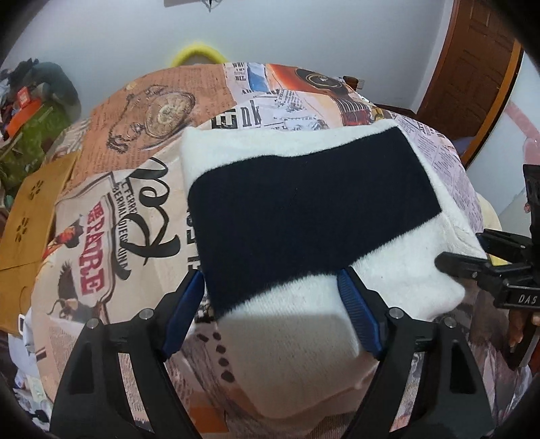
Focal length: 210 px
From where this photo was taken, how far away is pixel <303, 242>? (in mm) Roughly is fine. 124 mm
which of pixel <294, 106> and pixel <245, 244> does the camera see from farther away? pixel <294, 106>
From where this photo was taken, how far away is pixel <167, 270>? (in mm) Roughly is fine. 172 mm
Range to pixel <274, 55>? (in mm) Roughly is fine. 1050 mm
